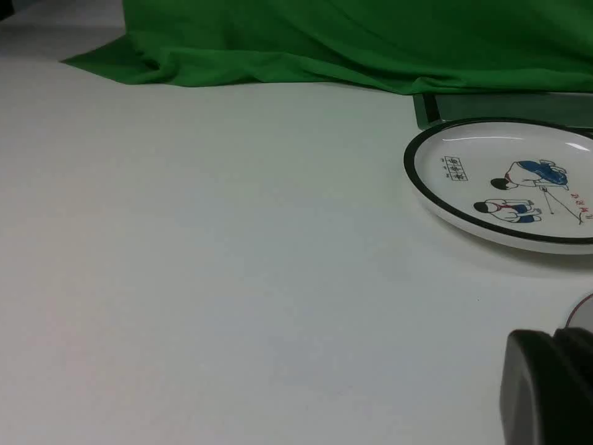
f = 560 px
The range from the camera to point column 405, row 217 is 15.9in.
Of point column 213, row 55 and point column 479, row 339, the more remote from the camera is point column 213, row 55.
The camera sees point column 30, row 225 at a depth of 15.8in.
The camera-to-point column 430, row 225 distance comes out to 15.5in.
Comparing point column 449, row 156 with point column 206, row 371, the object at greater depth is point column 449, row 156.
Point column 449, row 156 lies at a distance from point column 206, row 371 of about 11.0in.
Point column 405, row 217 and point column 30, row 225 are 10.3in apart.
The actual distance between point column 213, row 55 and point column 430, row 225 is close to 13.1in.
